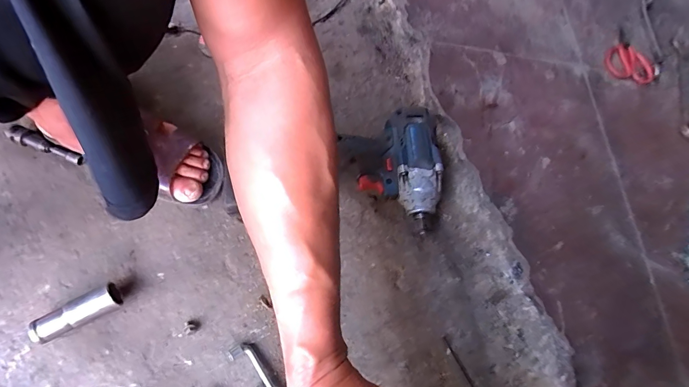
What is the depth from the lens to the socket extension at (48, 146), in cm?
44.2
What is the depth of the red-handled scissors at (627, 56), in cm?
58.8
